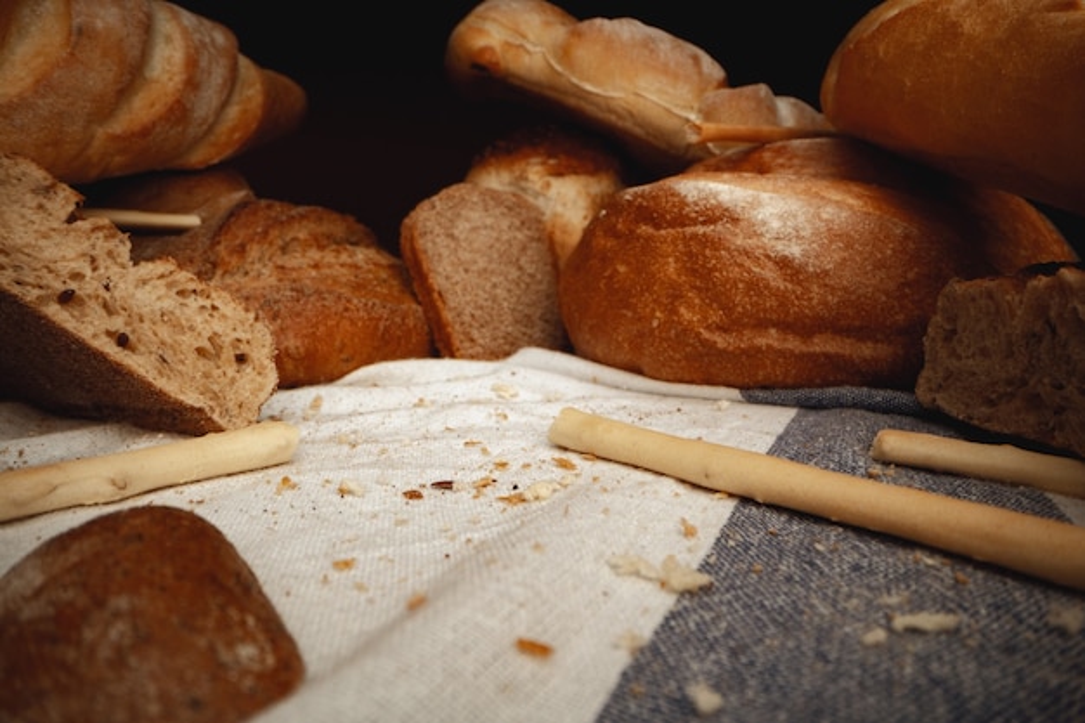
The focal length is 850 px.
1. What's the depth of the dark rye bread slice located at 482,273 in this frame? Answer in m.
0.450
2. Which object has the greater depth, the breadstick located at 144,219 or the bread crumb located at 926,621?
breadstick
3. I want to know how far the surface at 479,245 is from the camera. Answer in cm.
45.3
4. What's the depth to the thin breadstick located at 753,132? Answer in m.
0.417
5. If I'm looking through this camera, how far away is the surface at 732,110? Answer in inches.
17.0
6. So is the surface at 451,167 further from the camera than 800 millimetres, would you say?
No.
